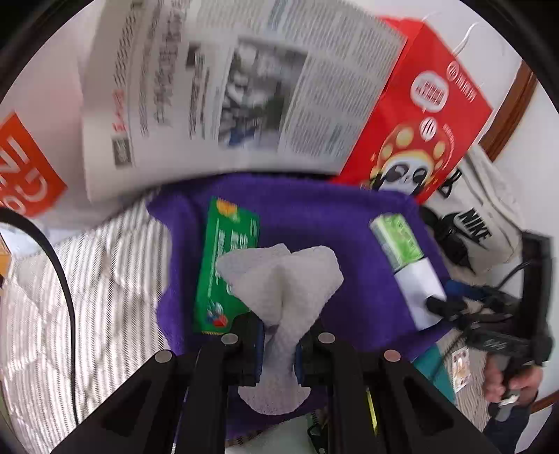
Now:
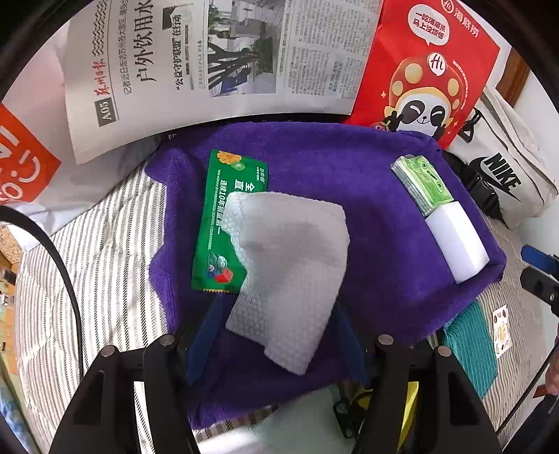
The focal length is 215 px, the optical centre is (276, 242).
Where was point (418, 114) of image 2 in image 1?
[401, 175]
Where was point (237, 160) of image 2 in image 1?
[234, 211]
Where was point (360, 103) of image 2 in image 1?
[350, 164]
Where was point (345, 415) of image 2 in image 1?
[317, 437]
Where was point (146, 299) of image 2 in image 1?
[145, 333]
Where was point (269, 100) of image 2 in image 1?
[270, 156]
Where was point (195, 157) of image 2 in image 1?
[196, 204]
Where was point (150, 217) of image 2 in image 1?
[149, 255]
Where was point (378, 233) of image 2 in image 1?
[351, 288]
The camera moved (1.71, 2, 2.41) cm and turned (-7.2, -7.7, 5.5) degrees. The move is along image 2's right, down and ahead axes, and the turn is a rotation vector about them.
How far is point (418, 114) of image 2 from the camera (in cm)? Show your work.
Same point in image 1: (401, 175)
Lens distortion: too large to triangulate
Estimated depth ≈ 19.4 cm
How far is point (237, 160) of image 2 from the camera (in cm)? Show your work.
Same point in image 1: (234, 211)
Lens distortion: too large to triangulate
Estimated depth ≈ 18.0 cm
